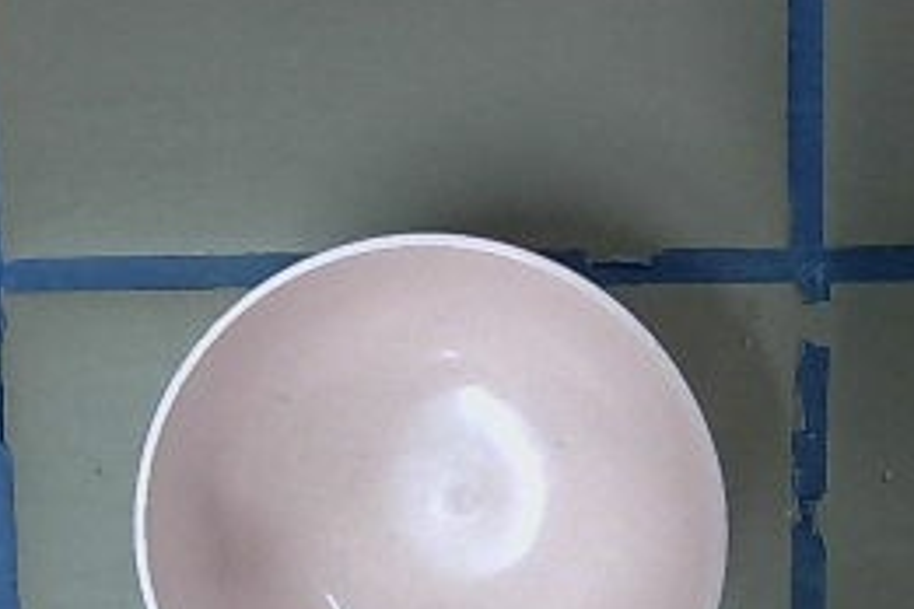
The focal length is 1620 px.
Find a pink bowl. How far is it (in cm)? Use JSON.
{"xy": [432, 498], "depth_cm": 46.7}
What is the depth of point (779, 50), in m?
0.448
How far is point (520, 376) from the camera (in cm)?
45.6
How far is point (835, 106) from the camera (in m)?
0.448
